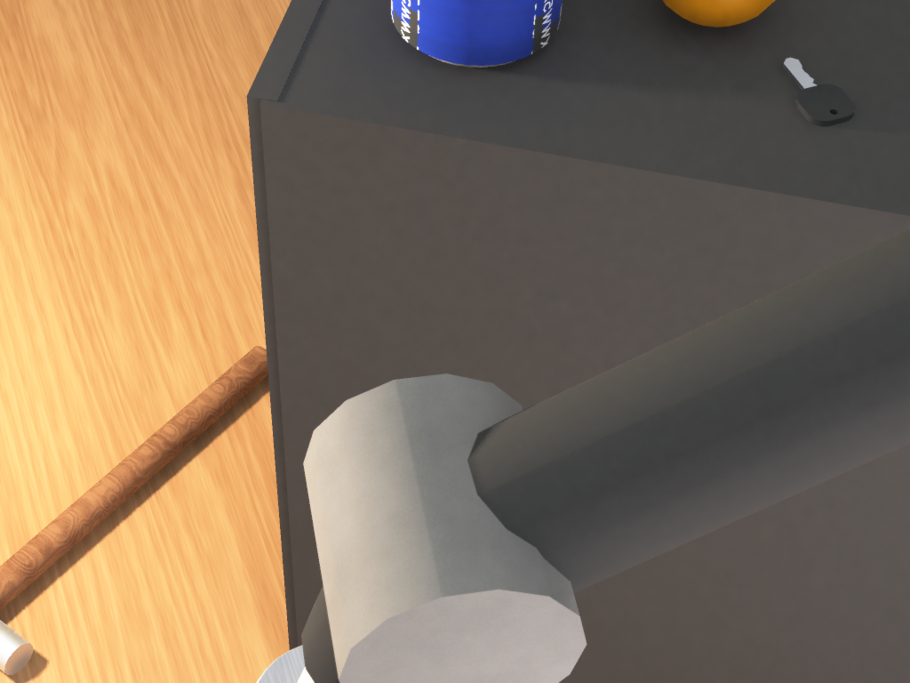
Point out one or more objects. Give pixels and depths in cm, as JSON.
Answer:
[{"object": "key", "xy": [818, 98], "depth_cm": 84.4}]

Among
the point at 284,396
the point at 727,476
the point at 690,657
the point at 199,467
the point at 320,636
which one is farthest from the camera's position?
the point at 199,467

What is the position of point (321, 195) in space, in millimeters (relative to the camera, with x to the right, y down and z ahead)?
(-68, -74, 871)

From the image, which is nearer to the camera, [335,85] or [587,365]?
[335,85]

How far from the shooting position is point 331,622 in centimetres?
58.6

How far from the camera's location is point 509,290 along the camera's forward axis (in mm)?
892

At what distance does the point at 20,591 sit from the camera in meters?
1.263

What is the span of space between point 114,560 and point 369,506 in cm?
75.9

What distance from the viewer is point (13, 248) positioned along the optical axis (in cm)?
151.0

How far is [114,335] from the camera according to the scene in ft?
4.743

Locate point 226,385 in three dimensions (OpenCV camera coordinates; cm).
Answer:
(-18.4, 3.5, 138.0)

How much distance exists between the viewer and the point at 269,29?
5.657 ft

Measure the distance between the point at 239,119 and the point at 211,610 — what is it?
1.800 feet

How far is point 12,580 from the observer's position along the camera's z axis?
125.4 cm

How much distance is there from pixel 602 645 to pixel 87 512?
420 millimetres

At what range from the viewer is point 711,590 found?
3.435 ft

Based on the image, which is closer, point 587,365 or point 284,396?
point 587,365

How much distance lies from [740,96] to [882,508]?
0.258 meters
